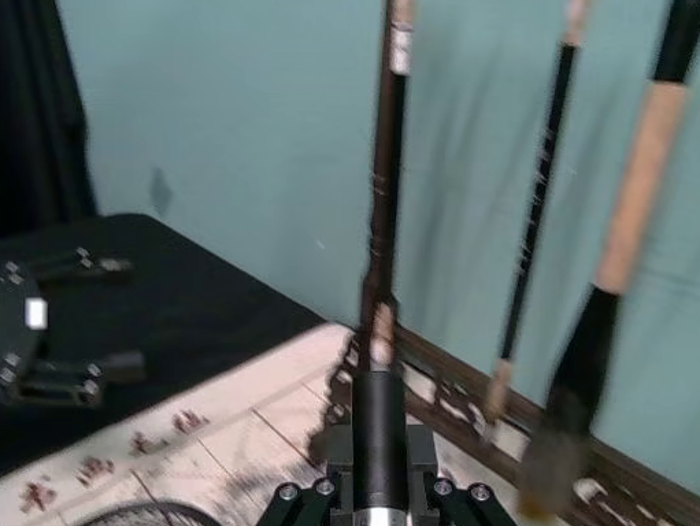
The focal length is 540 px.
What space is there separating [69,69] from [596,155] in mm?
826

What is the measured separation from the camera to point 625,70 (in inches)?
12.00

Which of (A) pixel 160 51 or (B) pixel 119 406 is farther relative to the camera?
(A) pixel 160 51

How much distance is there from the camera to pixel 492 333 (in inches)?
16.74

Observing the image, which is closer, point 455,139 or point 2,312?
point 2,312

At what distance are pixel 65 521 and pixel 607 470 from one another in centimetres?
32.1

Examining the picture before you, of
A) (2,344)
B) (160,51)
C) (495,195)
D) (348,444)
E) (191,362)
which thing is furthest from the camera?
(160,51)

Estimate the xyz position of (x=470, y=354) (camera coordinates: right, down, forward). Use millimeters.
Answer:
(101, 76, 449)

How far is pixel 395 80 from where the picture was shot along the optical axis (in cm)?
26.5

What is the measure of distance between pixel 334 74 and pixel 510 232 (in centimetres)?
20.5

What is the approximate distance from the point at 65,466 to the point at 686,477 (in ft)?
1.386

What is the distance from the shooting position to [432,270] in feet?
1.481

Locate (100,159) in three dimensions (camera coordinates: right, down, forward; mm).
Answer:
(-409, -170, 887)

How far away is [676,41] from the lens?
0.179 meters

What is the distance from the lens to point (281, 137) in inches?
21.29

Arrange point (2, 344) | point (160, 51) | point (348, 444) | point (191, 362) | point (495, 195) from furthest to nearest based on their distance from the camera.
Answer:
point (160, 51) > point (191, 362) > point (495, 195) > point (2, 344) > point (348, 444)

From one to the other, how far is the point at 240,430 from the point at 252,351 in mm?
101

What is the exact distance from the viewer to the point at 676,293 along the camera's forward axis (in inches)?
12.57

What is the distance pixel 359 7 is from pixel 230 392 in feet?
1.079

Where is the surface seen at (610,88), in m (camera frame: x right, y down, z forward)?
(0.152, -0.102, 0.313)

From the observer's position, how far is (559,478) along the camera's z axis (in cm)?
25.0

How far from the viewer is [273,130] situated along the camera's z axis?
1.794 ft
